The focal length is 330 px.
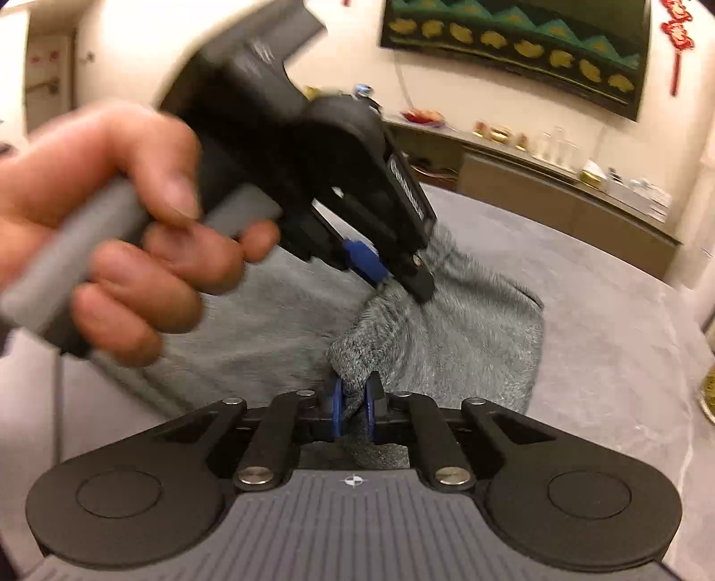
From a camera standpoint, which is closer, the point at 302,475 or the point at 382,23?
the point at 302,475

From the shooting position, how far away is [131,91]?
2.243 meters

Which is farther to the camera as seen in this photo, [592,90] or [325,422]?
[592,90]

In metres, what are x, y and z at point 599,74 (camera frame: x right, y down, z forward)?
(1.137, -1.090, 1.007)

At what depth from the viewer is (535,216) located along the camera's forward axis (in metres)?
1.313

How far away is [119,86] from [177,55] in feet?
3.670

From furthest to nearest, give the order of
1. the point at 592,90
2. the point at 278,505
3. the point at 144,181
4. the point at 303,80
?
1. the point at 303,80
2. the point at 592,90
3. the point at 144,181
4. the point at 278,505

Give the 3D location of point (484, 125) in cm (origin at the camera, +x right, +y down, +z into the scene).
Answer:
(63.5, -90.8, 146.9)

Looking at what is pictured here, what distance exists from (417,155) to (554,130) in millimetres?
761

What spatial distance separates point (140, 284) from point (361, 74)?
1.994m

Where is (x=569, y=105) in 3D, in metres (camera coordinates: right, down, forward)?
(1.055, -0.998, 1.238)

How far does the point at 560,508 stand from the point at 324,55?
219.8cm

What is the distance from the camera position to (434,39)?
50.41 inches

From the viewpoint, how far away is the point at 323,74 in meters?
1.677

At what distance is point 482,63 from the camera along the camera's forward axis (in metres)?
1.291

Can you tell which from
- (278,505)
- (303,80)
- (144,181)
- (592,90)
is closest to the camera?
(278,505)

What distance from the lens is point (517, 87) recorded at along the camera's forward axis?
131.6cm

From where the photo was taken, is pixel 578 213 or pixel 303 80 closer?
pixel 578 213

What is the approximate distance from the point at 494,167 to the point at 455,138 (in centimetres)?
23.0

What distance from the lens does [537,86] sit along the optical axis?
1.264 meters

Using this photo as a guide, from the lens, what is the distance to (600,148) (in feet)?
4.162

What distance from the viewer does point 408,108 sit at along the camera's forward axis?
161.7 centimetres

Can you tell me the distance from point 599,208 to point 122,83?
4.127m
